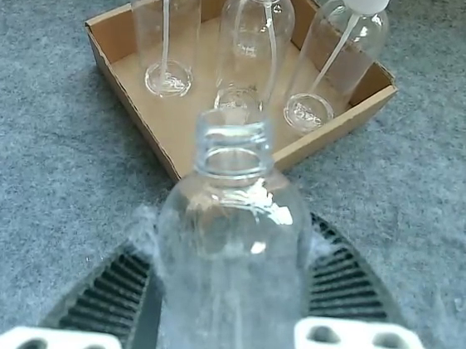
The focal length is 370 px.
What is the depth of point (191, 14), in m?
0.222
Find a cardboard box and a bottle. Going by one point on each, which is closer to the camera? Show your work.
Cardboard box: pixel (164, 121), depth: about 27.3 cm
Bottle: pixel (348, 30), depth: about 19.5 cm
Comparison: 19.5 < 27.3
Answer: bottle
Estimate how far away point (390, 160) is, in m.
0.268
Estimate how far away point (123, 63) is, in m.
0.294
